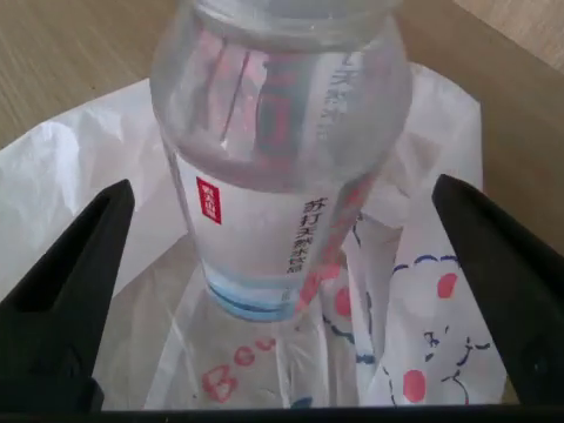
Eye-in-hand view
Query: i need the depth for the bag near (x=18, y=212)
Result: 16.7 centimetres.
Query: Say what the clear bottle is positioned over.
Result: a printed plastic bag
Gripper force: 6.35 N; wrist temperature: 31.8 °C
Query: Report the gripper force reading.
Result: 6.35 N
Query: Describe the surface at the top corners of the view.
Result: light brown, wood-look surface
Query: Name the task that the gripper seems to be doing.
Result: picking or placing a bottle
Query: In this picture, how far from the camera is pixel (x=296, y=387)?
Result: 18.4 centimetres.
